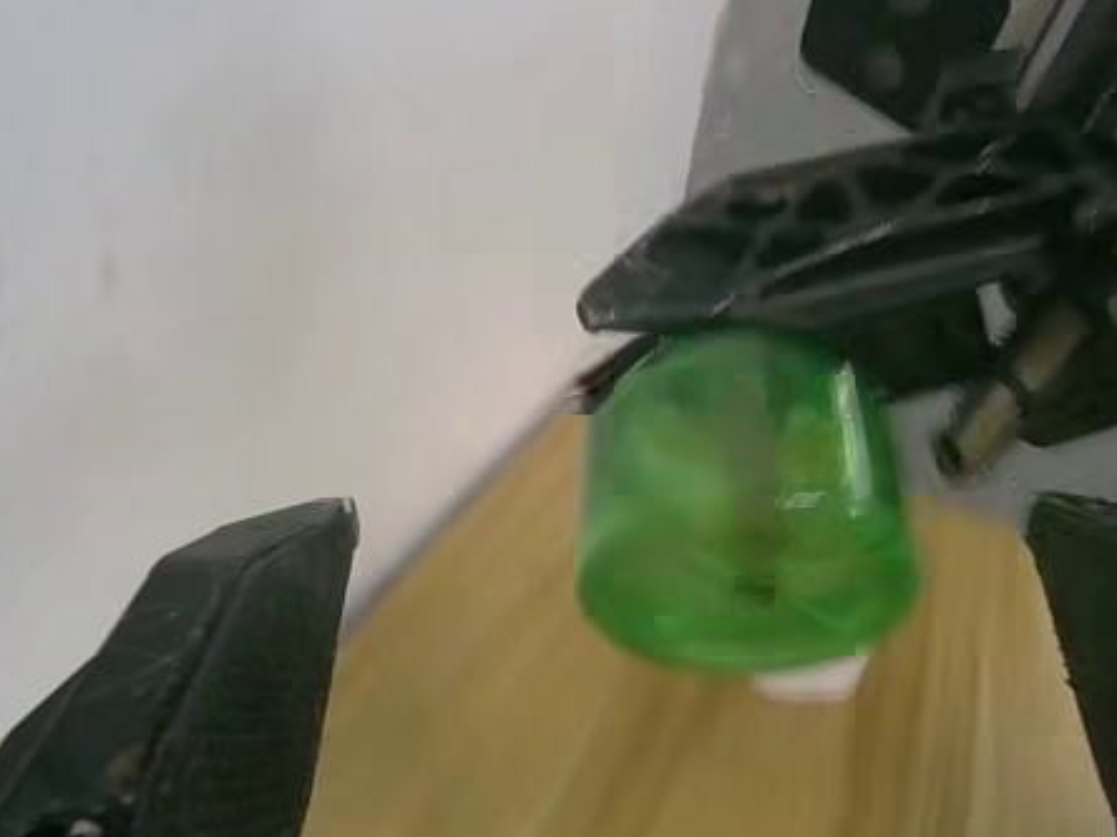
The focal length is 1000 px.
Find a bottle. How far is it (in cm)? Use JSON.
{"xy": [748, 511], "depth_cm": 11.6}
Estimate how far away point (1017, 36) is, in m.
0.15
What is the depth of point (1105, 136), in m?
0.14
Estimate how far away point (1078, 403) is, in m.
0.15
